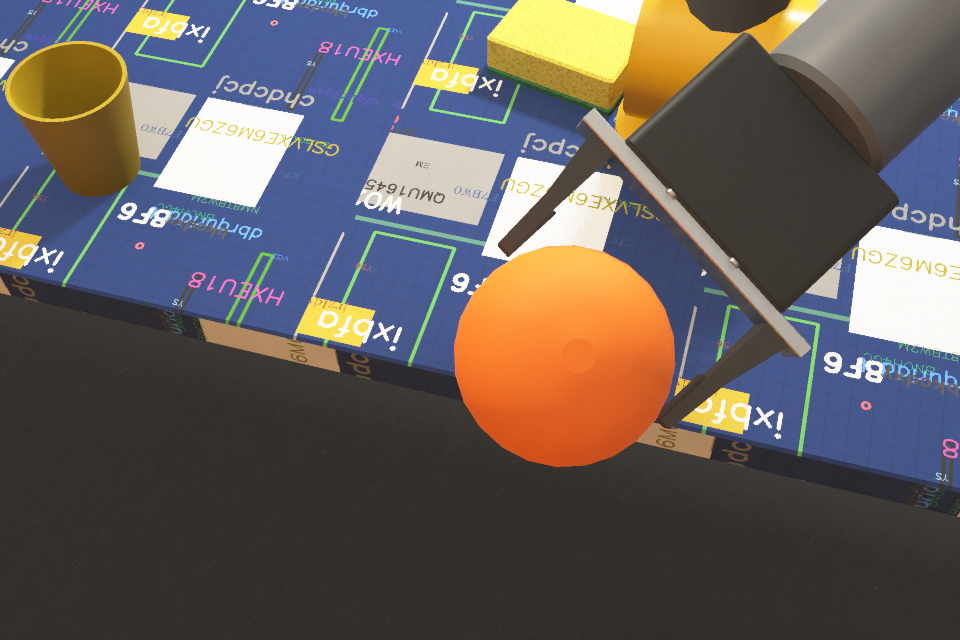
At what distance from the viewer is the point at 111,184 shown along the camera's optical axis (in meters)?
0.810

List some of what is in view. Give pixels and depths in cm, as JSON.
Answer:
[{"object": "sponge", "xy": [563, 52], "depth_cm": 84.7}]

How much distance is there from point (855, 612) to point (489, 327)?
3.671ft

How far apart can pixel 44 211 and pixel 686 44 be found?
0.452m

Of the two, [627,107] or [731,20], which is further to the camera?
[627,107]

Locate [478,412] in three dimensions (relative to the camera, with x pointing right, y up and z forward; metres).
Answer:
(-0.001, -0.032, 0.406)

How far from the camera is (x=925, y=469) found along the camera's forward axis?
2.215ft

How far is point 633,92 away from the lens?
739 mm

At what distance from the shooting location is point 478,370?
39.7 centimetres

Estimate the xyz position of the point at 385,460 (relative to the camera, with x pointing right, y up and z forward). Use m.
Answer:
(-0.122, -0.182, 1.500)

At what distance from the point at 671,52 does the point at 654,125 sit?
319mm

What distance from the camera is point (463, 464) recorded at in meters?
1.495

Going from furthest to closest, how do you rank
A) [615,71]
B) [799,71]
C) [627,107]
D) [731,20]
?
1. [615,71]
2. [627,107]
3. [731,20]
4. [799,71]

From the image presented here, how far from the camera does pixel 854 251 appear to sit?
30.50 inches

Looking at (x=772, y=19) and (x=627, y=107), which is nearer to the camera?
(x=772, y=19)

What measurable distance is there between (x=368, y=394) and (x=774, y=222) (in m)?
1.177

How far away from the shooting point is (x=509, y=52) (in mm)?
858

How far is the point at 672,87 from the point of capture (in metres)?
0.728
